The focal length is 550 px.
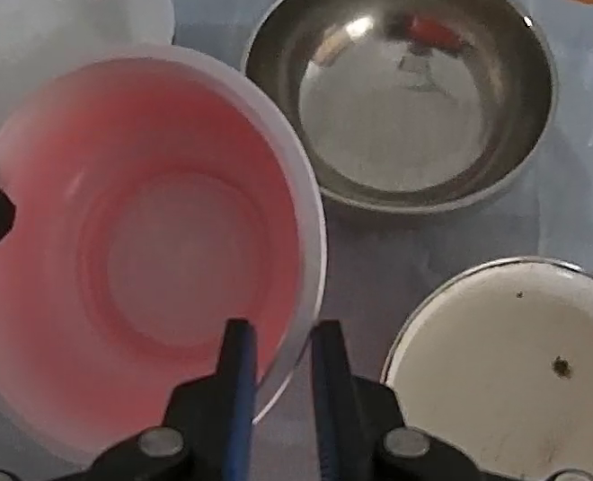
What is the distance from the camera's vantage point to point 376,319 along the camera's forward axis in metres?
0.232

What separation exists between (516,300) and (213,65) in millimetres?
157

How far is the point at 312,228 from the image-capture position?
0.426 ft

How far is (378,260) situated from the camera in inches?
9.49

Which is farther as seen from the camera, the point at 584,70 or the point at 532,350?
the point at 584,70

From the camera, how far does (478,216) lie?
0.241 metres

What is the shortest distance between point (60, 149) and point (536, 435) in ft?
0.695

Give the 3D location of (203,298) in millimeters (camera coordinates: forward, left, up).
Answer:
(178, 30, -19)

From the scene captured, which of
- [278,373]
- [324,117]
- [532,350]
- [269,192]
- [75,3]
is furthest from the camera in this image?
[75,3]

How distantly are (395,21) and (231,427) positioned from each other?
208 mm

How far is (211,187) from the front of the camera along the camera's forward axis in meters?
0.179

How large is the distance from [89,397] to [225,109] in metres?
0.099

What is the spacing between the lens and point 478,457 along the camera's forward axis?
0.678 feet

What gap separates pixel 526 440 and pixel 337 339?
0.468ft

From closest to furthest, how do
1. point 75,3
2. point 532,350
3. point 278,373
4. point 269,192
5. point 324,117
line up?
point 278,373 → point 269,192 → point 532,350 → point 324,117 → point 75,3

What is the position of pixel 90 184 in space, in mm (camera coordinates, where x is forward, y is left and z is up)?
(172, 68, 18)

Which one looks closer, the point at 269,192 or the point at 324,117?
the point at 269,192

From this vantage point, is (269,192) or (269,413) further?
(269,413)

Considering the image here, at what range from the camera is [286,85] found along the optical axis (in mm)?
233

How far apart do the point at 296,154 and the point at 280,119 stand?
0.034 ft

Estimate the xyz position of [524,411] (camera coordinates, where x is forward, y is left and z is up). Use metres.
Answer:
(0.210, -0.095, -0.073)

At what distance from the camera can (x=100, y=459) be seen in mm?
75

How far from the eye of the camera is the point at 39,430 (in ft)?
0.463
